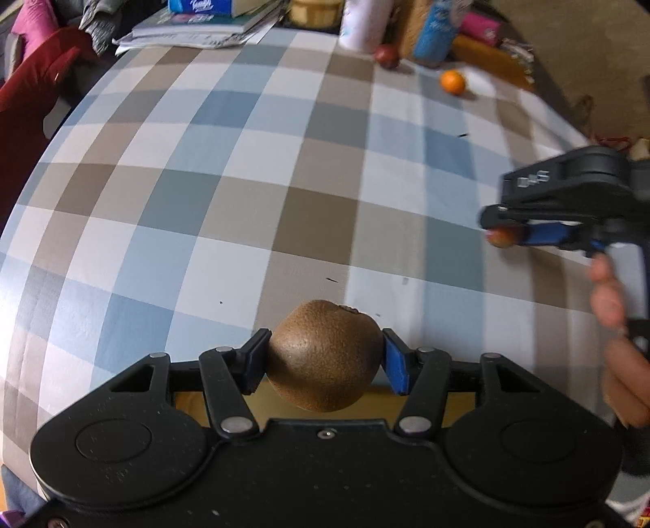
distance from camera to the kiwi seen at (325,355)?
Around 4.7 inches.
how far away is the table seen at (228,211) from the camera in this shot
Roughly 9.9 inches.
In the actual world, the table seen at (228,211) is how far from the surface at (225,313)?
3.5 inches
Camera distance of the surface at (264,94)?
12.3 inches, roughly.
